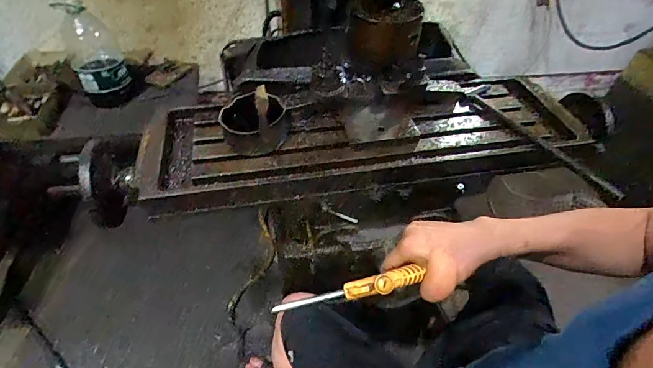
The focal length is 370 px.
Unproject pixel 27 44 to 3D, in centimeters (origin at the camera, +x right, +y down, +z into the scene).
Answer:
(-130.1, -60.7, 161.2)

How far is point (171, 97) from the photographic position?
1.523 meters

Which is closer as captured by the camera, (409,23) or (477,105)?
(409,23)

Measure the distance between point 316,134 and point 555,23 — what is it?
1.974 meters

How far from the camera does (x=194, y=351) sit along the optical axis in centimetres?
125.1

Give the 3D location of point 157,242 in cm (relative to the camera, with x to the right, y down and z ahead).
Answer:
(-59.3, 20.4, 130.4)

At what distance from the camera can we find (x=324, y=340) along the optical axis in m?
0.636

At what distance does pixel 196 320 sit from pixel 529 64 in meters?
2.158

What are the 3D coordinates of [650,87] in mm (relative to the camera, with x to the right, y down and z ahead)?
(1045, -311, 1194)

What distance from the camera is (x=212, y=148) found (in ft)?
2.097

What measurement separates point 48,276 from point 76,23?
90.5 centimetres

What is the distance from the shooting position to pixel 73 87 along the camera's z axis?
1343 mm

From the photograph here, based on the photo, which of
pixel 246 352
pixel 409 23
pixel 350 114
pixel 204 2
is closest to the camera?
pixel 409 23

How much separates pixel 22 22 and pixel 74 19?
0.568 metres

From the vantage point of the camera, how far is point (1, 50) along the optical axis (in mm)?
1594

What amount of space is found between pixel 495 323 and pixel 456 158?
28.9cm

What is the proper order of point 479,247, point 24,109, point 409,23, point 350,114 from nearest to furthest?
point 479,247, point 409,23, point 350,114, point 24,109

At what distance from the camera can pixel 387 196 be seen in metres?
0.683

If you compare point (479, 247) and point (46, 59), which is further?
point (46, 59)

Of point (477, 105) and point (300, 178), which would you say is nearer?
point (300, 178)

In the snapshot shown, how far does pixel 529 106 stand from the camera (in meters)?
0.778

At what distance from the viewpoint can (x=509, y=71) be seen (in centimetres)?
224.4

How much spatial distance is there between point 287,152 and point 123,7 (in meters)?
1.376
